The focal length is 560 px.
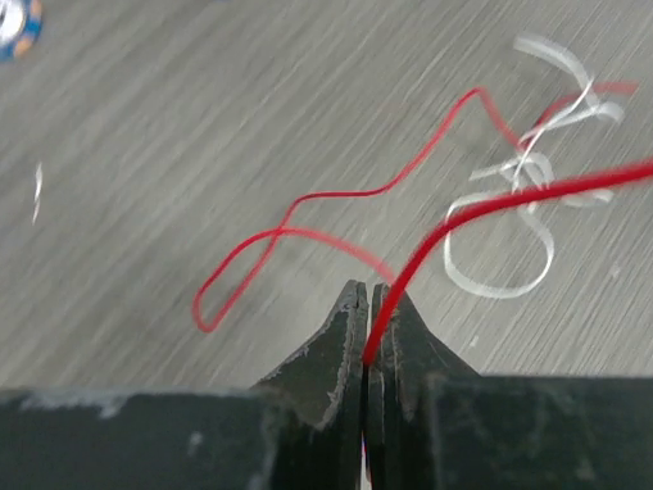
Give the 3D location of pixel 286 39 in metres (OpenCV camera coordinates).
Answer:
(-0.020, -0.105, 0.282)

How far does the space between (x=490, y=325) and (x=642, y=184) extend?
0.426ft

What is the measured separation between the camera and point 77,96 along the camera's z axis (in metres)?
0.262

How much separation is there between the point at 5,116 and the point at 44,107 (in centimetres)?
1.6

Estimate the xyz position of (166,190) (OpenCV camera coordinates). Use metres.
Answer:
(-0.073, -0.025, 0.263)

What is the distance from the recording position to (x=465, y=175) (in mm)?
289

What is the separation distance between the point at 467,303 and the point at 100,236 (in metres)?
0.177

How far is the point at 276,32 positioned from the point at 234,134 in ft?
0.191

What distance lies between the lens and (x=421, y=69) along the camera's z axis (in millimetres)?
292

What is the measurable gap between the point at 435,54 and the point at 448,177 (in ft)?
0.226

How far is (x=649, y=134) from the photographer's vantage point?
0.312 metres

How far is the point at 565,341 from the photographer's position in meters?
0.286

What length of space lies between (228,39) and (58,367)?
0.169 metres

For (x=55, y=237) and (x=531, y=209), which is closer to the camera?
(x=55, y=237)

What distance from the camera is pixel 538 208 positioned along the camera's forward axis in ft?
0.963

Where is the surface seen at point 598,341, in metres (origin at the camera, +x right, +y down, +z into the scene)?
(0.149, 0.053, 0.289)

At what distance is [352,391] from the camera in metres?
0.078

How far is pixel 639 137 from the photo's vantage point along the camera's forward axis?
311mm

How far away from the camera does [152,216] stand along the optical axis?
261 millimetres

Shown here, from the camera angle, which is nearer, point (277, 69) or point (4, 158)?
point (4, 158)
